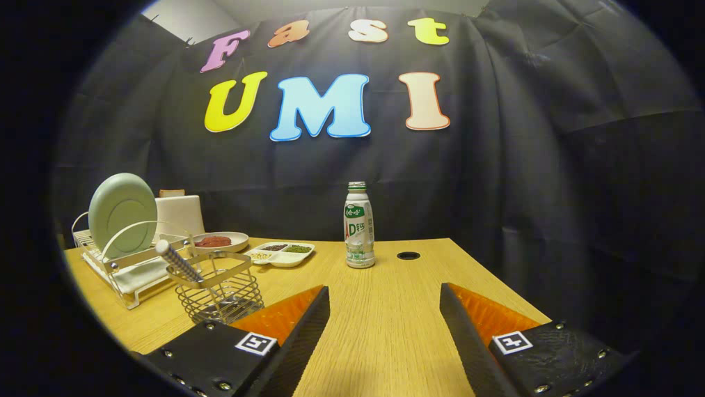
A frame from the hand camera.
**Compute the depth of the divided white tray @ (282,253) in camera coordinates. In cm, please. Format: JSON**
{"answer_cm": 52.5}

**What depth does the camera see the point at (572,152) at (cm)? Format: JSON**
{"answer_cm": 38.7}

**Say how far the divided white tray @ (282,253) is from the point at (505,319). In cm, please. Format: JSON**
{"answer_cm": 51.7}

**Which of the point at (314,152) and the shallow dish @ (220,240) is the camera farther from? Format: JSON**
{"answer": "point at (314,152)"}

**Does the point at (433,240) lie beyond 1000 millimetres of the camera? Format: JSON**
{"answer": false}

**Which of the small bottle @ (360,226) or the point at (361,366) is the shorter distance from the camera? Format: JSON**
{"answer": "point at (361,366)"}

